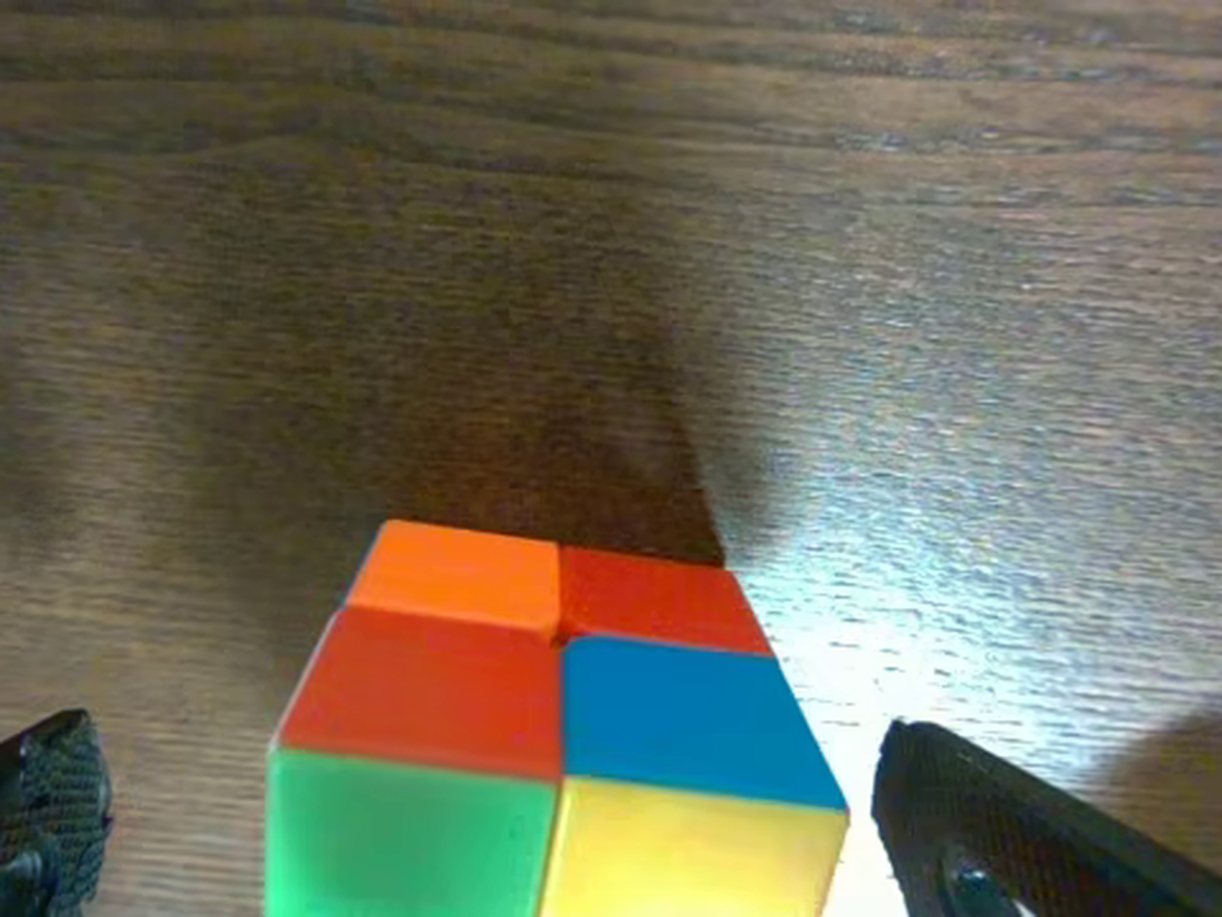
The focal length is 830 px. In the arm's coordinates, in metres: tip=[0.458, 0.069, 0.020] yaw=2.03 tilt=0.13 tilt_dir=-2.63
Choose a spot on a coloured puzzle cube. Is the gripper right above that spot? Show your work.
Coloured puzzle cube: pixel (546, 752)
Spot straight below the gripper: (500, 758)
Offset right in the image ≈ 0.004 m
Offset up in the image ≈ 0.015 m
Image right, in the arm's axes = (cos(yaw), sin(yaw)) = (cos(2.03), sin(2.03)) = (-0.443, 0.896)
Image up, in the arm's axes = (-sin(yaw), cos(yaw)) = (-0.896, -0.443)
Move = offset right × image right + offset up × image up = 0.004 × (-0.443, 0.896) + 0.015 × (-0.896, -0.443) = (-0.015, -0.003) m
New position = tip + move = (0.458, 0.069) + (-0.015, -0.003) = (0.443, 0.066) m
Distance to move = √((-0.015)² + (-0.003)²) = 0.015 m
Lined up (within 0.02 m)? 0.015 < 0.02, so yes
